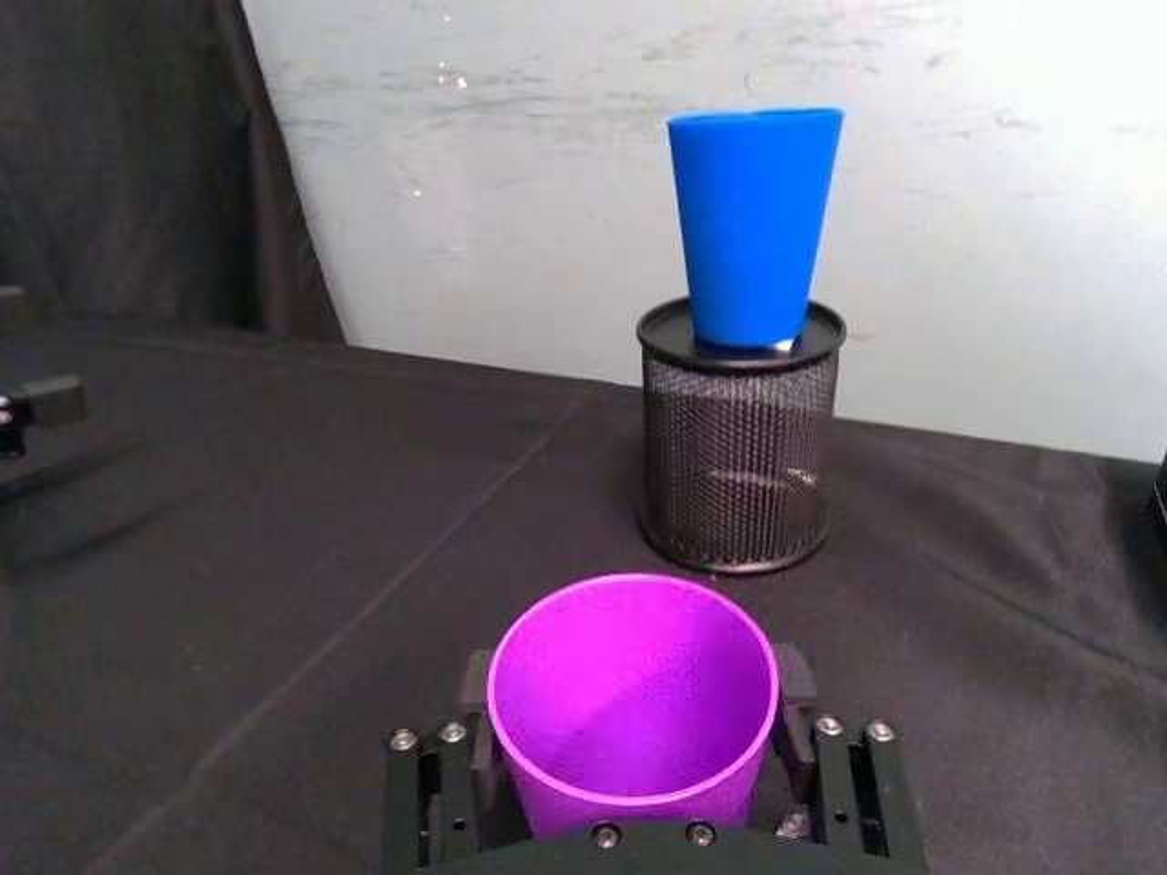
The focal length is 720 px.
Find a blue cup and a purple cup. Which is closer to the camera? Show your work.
Blue cup: at (752, 172), depth ≈ 24.4 cm
Purple cup: at (633, 684), depth ≈ 16.9 cm
Depths: 16.9 < 24.4
Closer: purple cup
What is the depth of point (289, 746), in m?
0.243
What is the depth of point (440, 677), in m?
0.266
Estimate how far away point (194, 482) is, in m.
0.410
